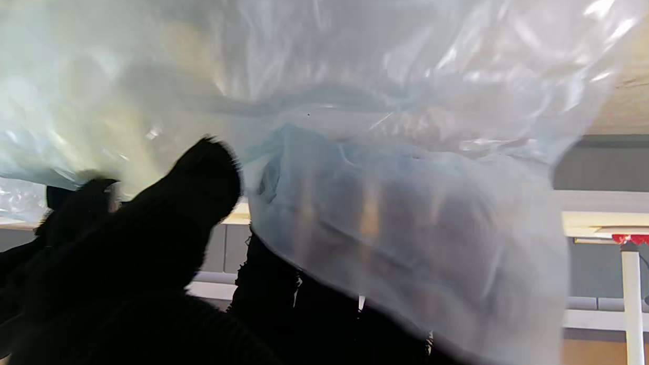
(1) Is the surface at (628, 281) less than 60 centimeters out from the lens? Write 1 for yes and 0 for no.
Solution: 1
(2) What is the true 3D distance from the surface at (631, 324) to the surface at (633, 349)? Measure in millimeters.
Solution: Roughly 32 millimeters.
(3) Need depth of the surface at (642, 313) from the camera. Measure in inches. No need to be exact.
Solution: Somewhere near 15 inches.
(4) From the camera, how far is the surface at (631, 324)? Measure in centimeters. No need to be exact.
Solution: Estimated at 38 centimeters.
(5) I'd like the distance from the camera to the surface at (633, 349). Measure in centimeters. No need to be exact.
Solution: Estimated at 38 centimeters.
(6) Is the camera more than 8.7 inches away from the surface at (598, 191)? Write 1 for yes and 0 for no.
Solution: 1
